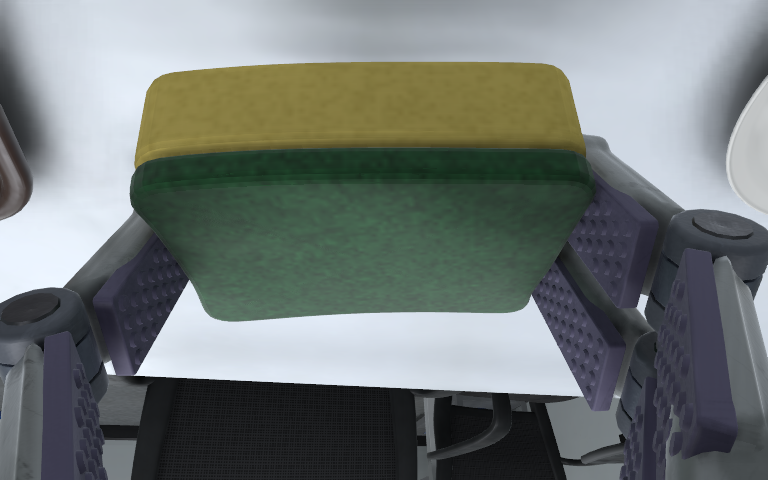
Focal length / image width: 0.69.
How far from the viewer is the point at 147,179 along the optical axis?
0.323 ft

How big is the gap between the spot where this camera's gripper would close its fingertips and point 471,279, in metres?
0.027

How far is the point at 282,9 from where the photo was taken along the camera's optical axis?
0.609 ft

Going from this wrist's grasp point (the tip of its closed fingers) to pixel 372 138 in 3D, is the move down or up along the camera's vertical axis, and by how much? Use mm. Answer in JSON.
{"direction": "up", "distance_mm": 20}

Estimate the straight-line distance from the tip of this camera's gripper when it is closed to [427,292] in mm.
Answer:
23

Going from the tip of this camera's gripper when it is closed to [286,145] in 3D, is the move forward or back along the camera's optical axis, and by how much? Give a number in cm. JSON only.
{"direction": "back", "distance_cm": 2.7}

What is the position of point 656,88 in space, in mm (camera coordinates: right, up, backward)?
(112, 62, -222)

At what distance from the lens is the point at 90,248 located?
317 millimetres

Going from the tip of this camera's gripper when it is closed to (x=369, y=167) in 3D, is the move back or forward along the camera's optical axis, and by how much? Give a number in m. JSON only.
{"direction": "back", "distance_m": 0.031}

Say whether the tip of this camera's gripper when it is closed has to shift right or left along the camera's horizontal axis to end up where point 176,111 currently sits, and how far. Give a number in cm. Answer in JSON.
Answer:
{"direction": "left", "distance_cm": 3.8}

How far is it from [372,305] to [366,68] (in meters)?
0.065

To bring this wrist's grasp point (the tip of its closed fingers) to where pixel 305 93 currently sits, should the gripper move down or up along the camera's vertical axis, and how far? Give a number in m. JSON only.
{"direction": "up", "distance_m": 0.030}

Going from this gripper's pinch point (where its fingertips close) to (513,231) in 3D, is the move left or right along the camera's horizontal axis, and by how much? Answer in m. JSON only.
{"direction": "right", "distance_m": 0.031}

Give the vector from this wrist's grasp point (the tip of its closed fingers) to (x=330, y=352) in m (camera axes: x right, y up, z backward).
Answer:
(-0.044, -0.101, -0.353)

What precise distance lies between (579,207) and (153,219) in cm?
8.4

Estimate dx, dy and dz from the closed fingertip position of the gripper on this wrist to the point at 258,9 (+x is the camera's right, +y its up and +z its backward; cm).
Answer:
(-4.0, 7.9, -5.5)

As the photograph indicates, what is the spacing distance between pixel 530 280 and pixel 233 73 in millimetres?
84

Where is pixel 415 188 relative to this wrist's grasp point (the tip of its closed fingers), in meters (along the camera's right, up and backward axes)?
(0.009, 0.010, 0.029)

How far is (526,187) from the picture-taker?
0.330 ft

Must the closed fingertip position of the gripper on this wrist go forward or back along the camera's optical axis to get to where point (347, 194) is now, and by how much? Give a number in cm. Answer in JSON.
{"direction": "back", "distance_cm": 2.8}
